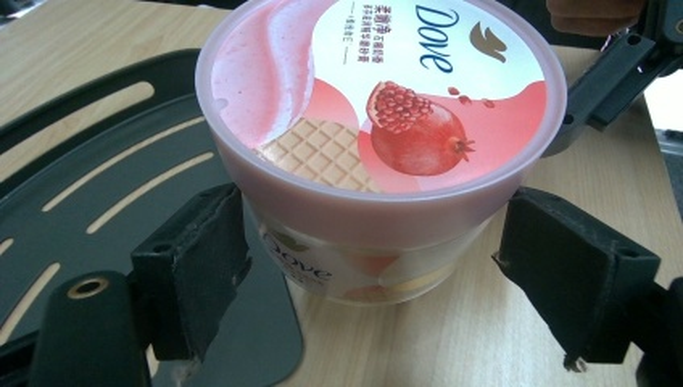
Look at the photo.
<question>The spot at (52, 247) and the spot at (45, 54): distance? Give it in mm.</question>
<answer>240 mm</answer>
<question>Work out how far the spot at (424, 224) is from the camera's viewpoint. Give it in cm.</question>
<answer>6.6 cm</answer>
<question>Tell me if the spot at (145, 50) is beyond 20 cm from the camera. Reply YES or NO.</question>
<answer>YES</answer>
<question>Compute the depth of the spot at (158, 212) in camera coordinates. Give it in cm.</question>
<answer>21.2 cm</answer>
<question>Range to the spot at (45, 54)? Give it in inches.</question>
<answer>13.1 in</answer>
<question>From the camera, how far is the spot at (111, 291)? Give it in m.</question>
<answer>0.061 m</answer>
